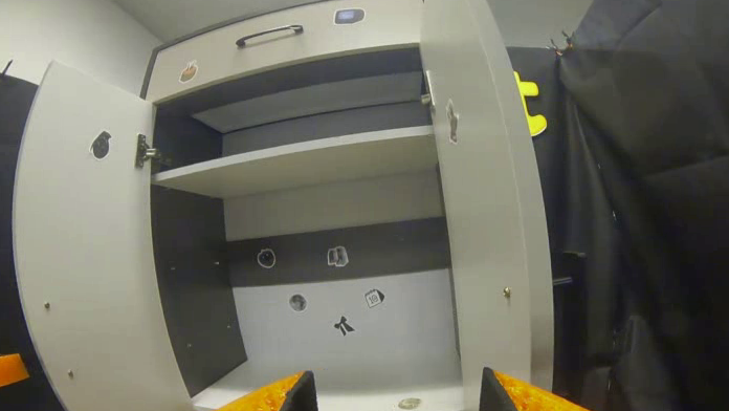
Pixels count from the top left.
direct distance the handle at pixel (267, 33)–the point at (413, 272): 0.523 m
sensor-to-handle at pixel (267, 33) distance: 0.420 m
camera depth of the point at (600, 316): 0.770 m
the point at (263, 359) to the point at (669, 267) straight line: 0.966 m
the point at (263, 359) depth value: 0.625 m
